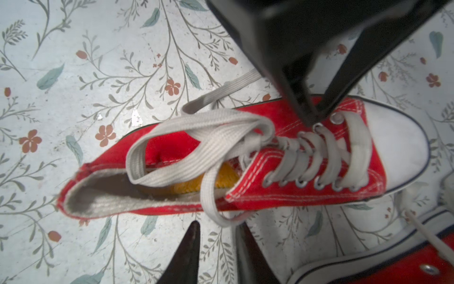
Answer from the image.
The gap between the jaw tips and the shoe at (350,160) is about nine centimetres.
